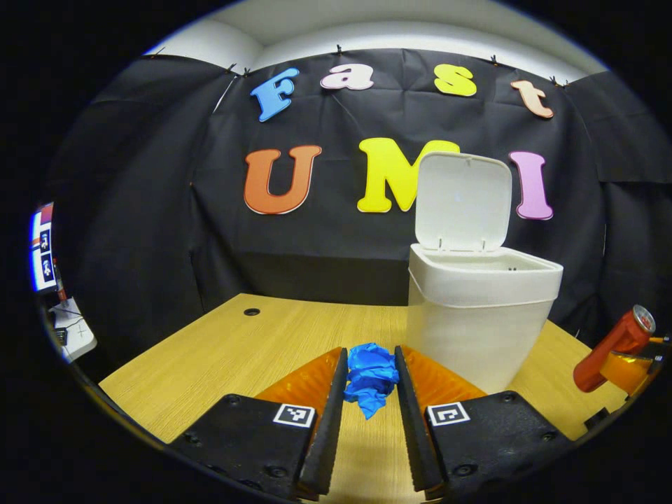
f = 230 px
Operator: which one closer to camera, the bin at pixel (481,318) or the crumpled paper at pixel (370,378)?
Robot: Closer: the crumpled paper
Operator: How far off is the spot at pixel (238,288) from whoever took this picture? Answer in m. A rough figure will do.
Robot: I'd say 0.84 meters.
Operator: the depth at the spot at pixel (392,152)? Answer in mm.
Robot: I'd estimate 689 millimeters.
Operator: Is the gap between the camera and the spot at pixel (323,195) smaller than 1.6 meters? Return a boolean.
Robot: true
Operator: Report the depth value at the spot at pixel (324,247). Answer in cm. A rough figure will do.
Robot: I'd say 75 centimeters.
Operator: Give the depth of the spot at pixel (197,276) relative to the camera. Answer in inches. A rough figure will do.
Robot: I'd estimate 33 inches.
